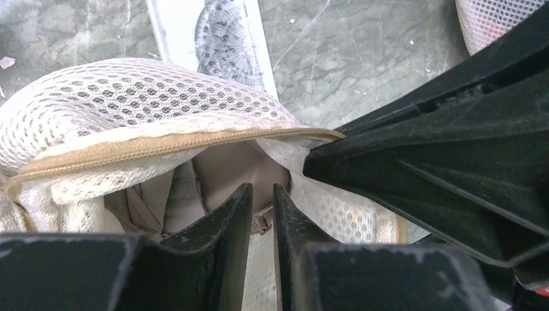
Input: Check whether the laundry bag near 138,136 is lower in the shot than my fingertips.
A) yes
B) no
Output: B
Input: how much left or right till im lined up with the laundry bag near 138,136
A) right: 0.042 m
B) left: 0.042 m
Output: B
